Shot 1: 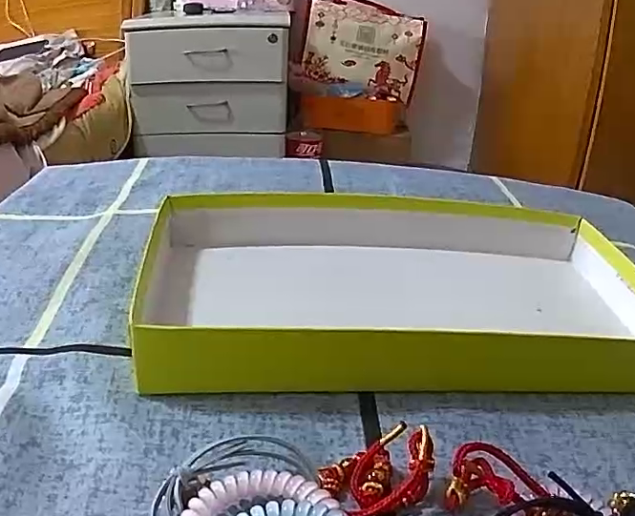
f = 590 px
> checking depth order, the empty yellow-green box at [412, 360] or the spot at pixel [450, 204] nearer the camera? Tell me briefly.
Should be the empty yellow-green box at [412, 360].
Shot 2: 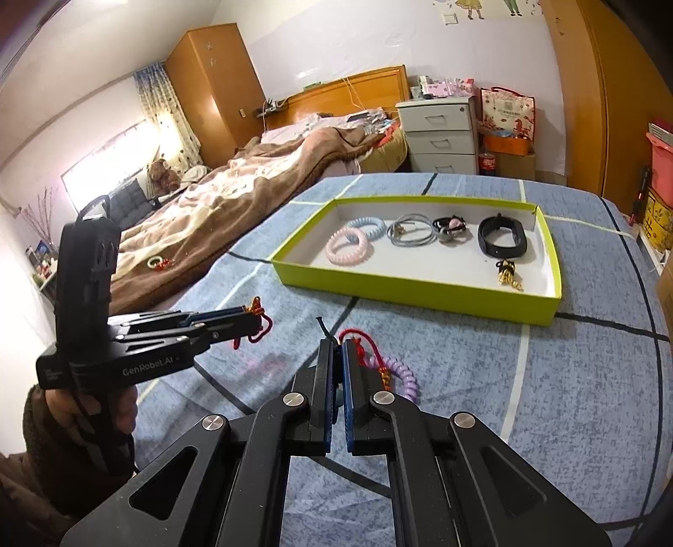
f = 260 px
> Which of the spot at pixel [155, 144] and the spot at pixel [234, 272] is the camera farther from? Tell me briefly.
Probably the spot at pixel [155, 144].
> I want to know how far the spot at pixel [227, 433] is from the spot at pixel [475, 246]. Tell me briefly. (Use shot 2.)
That's roughly 10.5 in.
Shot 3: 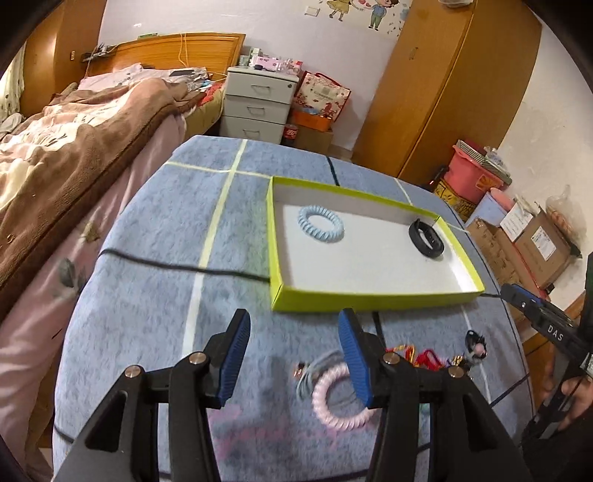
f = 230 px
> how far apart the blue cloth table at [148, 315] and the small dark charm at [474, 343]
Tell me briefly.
Best guess: 13.0 in.
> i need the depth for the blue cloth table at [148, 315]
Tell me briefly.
Roughly 5.4 in from the viewpoint.
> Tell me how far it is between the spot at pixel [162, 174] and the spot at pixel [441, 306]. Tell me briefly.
Around 14.9 in.
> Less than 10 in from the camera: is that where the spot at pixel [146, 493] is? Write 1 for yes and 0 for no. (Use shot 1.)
1
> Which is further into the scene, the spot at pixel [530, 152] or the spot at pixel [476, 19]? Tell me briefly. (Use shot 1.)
I'd go with the spot at pixel [476, 19].
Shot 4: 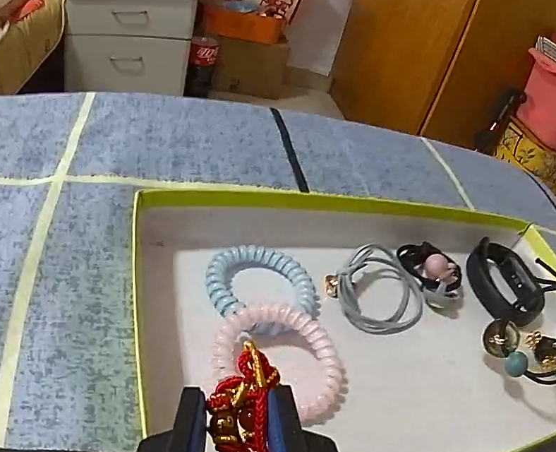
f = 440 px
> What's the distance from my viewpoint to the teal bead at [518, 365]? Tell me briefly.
It's 7.6 in away.
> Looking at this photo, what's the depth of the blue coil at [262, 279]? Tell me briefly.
Somewhere near 8.5 in.
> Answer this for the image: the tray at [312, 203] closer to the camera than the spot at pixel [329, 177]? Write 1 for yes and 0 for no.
1
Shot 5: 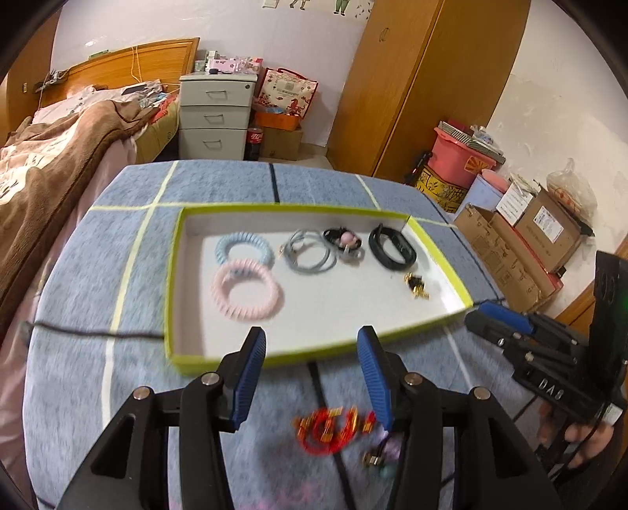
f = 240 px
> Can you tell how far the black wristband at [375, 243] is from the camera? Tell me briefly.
Maybe 10.3 in.
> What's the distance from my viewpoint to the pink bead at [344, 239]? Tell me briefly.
Around 10.1 in.
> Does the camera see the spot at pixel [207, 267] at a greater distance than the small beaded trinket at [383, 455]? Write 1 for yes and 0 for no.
1
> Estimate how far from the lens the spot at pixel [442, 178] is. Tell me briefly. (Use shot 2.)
I'd estimate 15.2 in.
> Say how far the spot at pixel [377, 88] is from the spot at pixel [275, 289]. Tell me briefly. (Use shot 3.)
72.0 in or so.
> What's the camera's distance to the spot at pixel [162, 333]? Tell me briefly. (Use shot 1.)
8.6 in or so.
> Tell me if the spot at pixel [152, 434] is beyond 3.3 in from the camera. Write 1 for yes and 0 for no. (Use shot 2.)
1
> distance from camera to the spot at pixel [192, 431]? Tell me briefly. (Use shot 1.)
Estimated at 8.4 in.
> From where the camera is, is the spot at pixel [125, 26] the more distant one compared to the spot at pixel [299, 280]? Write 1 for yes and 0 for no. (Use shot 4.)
1
